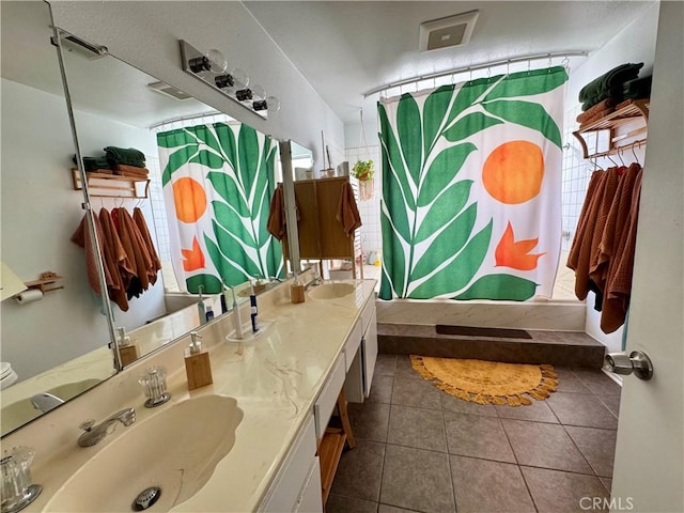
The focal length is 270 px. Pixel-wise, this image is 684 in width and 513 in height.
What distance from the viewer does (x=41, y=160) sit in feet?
2.32

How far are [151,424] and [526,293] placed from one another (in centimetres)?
287

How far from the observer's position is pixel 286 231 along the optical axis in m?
2.05

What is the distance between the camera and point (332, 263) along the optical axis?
9.05 feet

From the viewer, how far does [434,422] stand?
180cm

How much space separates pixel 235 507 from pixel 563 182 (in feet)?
11.1

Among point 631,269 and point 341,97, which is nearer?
point 631,269

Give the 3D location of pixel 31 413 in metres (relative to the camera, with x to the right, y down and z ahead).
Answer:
(-0.73, 0.37, 0.64)

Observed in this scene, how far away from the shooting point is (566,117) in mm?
2607

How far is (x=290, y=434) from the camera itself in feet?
2.30

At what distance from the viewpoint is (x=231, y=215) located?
1524 millimetres

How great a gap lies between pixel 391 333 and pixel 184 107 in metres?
2.38

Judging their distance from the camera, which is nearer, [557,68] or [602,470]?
[602,470]

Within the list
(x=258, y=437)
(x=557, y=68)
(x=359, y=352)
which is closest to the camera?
(x=258, y=437)

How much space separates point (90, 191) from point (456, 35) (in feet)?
7.56

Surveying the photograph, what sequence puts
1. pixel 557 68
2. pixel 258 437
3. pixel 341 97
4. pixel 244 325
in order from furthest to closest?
pixel 341 97 → pixel 557 68 → pixel 244 325 → pixel 258 437

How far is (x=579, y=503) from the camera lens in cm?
128

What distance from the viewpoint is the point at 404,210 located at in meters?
2.70

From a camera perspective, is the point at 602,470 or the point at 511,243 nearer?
the point at 602,470

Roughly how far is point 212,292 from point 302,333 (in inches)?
19.2

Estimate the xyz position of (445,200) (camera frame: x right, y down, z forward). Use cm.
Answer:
(98, -53, 258)

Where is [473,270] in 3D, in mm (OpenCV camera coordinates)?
(1268, 139, 2617)

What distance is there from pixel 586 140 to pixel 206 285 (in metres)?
3.12
